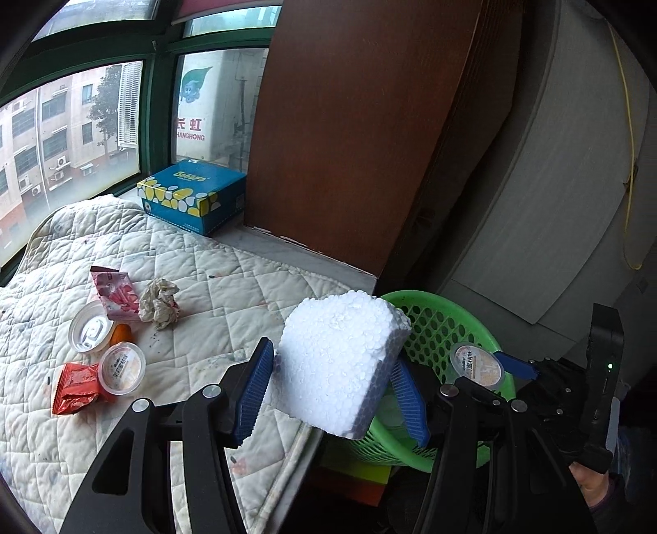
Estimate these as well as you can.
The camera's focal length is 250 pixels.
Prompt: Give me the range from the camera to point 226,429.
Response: Maybe 6.2 centimetres.

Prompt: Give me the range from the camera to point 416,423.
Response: Maybe 7.0 centimetres.

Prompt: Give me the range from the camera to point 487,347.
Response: Maybe 34.0 centimetres.

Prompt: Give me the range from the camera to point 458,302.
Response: Maybe 69.4 centimetres.

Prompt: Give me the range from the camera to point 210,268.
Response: Maybe 38.7 centimetres.

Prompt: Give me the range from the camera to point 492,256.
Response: Maybe 56.8 centimetres.

